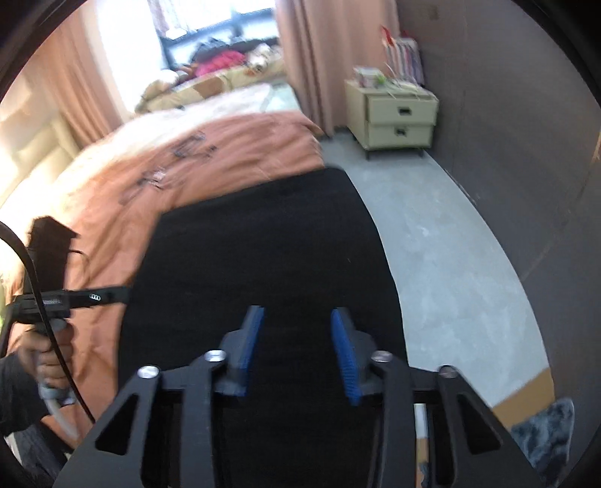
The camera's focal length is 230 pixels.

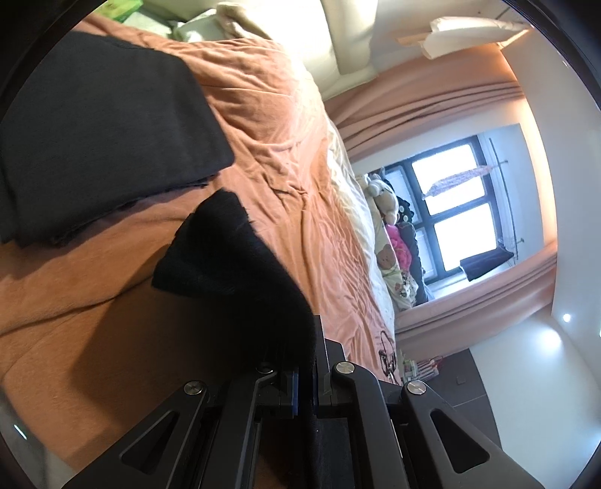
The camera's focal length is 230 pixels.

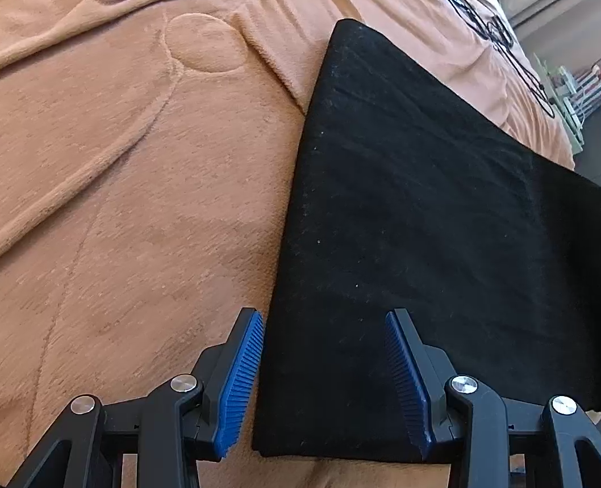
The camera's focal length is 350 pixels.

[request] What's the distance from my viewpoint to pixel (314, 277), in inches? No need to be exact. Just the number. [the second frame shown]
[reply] 20
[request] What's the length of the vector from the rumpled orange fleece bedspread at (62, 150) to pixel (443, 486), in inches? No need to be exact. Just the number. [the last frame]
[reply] 11
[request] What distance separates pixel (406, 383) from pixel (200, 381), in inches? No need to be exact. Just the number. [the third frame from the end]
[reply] 3
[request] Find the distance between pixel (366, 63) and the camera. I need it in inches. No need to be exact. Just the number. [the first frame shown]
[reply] 43
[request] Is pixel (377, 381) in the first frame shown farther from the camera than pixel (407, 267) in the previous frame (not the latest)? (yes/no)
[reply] No.
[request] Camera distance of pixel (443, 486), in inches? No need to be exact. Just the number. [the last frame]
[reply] 7
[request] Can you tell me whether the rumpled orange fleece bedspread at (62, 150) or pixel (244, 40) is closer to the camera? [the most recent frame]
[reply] rumpled orange fleece bedspread at (62, 150)
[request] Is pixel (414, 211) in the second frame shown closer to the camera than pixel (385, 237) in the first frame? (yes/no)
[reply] No.
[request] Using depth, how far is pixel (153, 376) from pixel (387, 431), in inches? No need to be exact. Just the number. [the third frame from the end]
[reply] 3
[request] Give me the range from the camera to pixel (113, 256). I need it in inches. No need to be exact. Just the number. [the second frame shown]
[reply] 6
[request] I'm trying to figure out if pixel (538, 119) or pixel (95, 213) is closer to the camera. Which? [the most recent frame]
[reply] pixel (95, 213)
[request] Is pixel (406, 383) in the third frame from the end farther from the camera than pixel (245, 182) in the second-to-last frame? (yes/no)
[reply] No.
